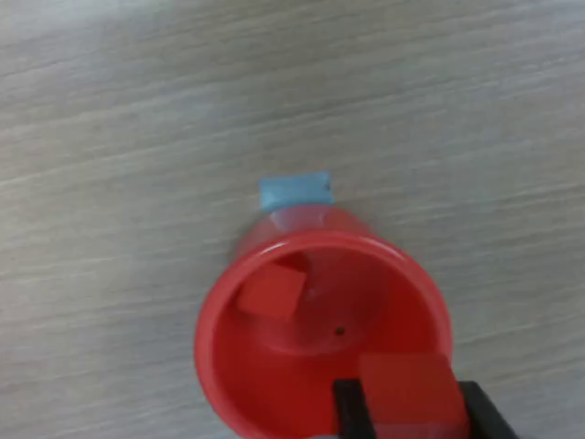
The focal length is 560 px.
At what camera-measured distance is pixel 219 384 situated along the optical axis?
212 millimetres

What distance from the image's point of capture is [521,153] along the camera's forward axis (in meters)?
0.269

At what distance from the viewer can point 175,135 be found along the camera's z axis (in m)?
0.258

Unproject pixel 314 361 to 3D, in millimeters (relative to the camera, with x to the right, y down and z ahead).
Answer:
(11, 71, 280)

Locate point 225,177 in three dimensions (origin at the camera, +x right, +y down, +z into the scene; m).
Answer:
(-0.031, -0.020, 0.264)

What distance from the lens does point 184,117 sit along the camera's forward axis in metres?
0.256

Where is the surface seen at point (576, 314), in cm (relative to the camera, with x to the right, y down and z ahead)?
(14.6, 4.9, 29.4)

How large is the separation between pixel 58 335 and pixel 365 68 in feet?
0.645

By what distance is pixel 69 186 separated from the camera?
262mm

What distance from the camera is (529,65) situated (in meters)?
0.258

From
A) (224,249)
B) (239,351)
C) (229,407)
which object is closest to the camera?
(229,407)

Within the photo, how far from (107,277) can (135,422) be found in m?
0.082

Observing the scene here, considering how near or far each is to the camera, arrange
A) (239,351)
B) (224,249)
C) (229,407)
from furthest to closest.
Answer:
(224,249) → (239,351) → (229,407)

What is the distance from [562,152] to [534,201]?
1.00 inches

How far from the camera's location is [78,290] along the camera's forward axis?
0.276 metres

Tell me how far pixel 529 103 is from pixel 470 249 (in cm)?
7.3

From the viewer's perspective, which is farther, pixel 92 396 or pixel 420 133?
pixel 92 396

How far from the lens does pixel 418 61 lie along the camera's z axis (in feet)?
0.835

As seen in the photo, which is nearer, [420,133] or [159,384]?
[420,133]

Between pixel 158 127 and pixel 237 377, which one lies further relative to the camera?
pixel 158 127

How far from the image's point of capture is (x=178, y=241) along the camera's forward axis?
27.2 cm

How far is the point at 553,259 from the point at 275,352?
0.146 meters

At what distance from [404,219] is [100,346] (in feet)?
0.538
